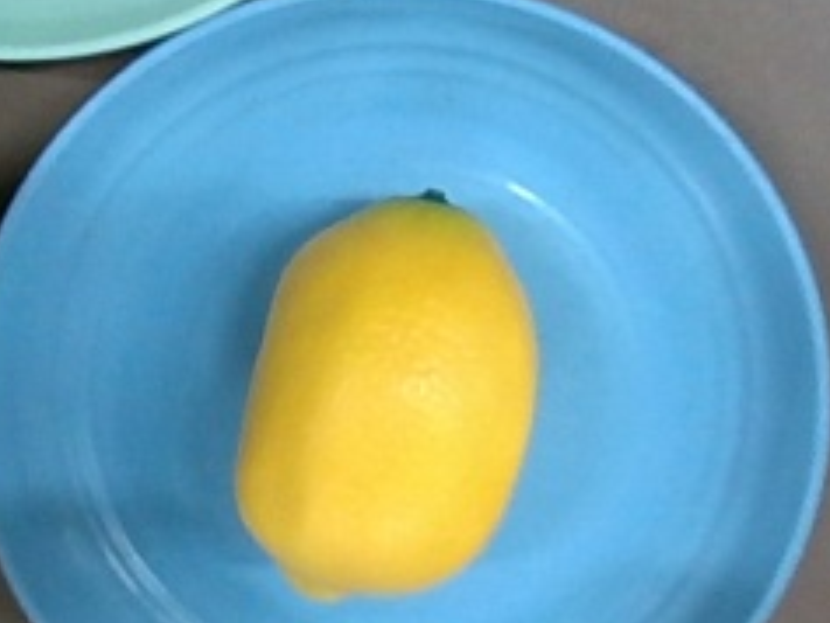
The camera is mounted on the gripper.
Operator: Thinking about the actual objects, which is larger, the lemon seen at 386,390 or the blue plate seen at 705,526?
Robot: The blue plate.
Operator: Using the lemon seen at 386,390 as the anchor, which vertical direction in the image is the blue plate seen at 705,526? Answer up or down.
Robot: Down.
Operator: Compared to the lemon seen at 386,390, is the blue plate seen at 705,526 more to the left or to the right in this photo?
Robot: Right.
